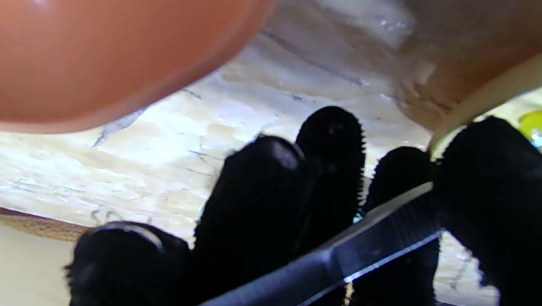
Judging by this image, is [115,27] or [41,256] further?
[41,256]

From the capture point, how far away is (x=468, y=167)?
0.073 m

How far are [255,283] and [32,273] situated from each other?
1.206ft

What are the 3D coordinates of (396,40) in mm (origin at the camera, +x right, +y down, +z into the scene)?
(32, -28, 103)

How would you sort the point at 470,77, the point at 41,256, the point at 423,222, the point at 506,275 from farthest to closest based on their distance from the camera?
the point at 41,256 > the point at 470,77 > the point at 423,222 > the point at 506,275

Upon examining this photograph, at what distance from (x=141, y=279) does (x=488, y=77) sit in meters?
0.103

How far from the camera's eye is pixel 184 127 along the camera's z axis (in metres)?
0.165

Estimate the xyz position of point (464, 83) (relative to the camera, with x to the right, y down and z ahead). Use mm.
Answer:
(56, -20, 115)

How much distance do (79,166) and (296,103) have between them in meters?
0.150

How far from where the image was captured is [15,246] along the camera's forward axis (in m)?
0.352

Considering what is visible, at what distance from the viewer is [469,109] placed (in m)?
0.098

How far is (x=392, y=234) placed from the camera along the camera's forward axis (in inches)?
3.30

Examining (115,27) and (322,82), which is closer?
(115,27)

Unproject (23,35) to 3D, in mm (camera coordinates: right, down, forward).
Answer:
(-49, -23, 79)

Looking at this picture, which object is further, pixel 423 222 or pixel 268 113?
pixel 268 113

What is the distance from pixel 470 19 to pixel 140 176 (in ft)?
0.617

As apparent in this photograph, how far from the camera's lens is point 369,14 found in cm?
9.6

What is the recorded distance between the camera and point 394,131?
14.6 centimetres

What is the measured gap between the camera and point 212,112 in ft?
0.492

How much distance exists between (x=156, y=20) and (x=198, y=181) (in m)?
0.171

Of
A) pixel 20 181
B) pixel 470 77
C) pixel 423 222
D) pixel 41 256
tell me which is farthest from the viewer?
pixel 41 256

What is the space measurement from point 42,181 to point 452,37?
0.262 m

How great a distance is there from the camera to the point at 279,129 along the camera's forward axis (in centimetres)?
15.6
